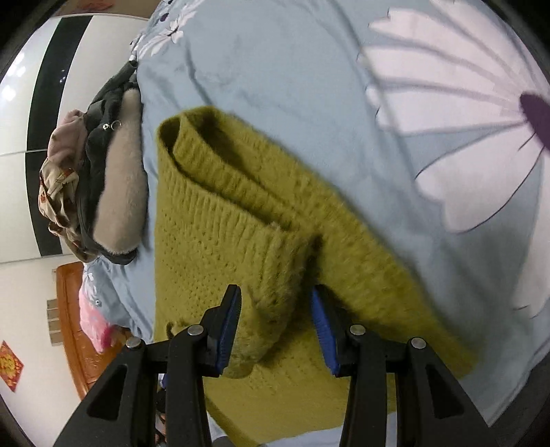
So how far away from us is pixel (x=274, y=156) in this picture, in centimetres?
13.6
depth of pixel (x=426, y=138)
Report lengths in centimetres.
8.5
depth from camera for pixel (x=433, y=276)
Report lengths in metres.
0.098
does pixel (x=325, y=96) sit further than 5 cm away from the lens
yep
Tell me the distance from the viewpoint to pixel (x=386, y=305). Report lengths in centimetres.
10.4
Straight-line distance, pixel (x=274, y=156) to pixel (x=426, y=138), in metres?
0.099
